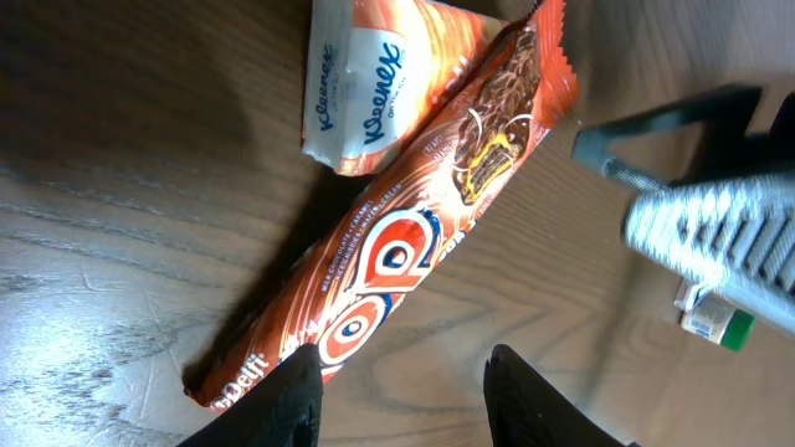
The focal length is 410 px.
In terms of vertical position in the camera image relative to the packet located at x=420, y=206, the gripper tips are further down.
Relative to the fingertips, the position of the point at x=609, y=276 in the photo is higher.
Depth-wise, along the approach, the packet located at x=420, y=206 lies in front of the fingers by 5.0 cm.
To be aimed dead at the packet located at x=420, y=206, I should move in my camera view up.
